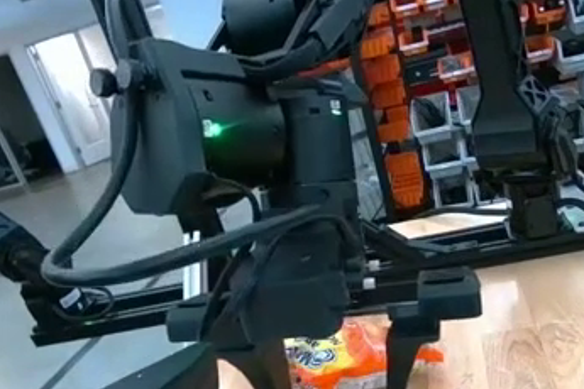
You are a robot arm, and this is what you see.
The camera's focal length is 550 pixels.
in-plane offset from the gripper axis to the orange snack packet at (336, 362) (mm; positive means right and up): [-22, -151]
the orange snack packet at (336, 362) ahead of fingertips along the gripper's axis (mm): 257
